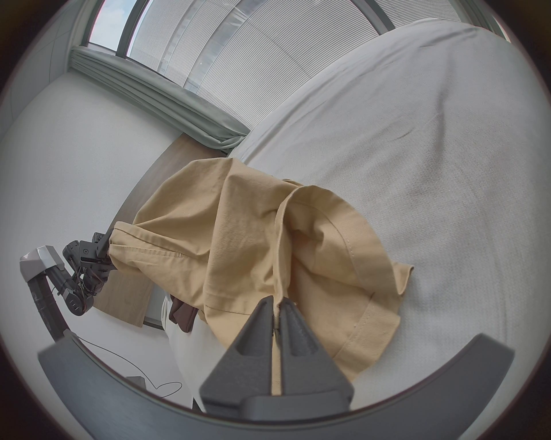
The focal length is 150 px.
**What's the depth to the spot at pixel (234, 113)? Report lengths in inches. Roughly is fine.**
43 in.

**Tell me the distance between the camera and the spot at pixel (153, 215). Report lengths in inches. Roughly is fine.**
7 in.

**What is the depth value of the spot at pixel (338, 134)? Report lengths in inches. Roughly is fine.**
8 in.

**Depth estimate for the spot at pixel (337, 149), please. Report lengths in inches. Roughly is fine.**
8 in.

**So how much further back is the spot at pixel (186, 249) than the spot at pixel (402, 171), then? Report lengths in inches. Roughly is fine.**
2 in.

